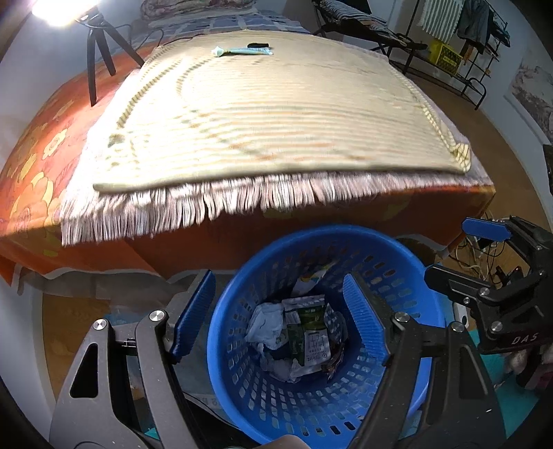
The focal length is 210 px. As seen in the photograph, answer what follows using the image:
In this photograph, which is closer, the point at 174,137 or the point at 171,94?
the point at 174,137

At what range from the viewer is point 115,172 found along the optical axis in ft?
0.506

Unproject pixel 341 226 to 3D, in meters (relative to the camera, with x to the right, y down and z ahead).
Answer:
(0.066, 0.008, 0.213)

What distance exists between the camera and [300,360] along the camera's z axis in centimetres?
29.6

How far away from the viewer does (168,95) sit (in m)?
0.212

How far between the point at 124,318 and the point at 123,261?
0.745ft

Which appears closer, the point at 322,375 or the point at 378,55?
the point at 322,375

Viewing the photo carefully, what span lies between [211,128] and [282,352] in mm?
372

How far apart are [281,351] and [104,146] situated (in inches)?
16.25

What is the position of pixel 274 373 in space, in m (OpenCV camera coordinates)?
(-0.005, 0.287, 0.317)

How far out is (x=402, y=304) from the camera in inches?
9.10

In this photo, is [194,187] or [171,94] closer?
[194,187]

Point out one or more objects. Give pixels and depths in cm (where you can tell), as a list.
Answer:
- fringed throw (173, 211): 15.2 cm
- orange flowered cover (31, 166)
- striped yellow blanket (277, 111): 21.1 cm
- light blue wrapper (242, 51): 28.7 cm
- blue perforated basket (242, 345)
- bright lamp (91, 63)

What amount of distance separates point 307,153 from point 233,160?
0.214 ft

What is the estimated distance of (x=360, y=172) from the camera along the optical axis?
7.37 inches

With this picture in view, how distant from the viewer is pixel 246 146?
180 mm

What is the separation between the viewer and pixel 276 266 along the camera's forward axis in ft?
0.760

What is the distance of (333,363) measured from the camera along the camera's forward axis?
30.6 cm
